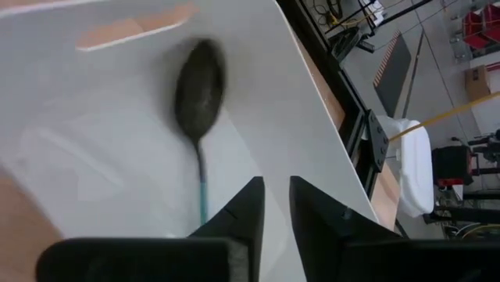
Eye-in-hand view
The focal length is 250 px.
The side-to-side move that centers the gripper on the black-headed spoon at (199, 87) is 44 mm to the left.
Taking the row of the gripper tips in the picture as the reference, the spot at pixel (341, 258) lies below it.
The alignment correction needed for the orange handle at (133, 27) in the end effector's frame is 90 mm to the left and 68 mm up.
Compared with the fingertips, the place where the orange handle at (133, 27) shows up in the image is higher.
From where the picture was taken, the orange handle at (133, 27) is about 168 mm away.
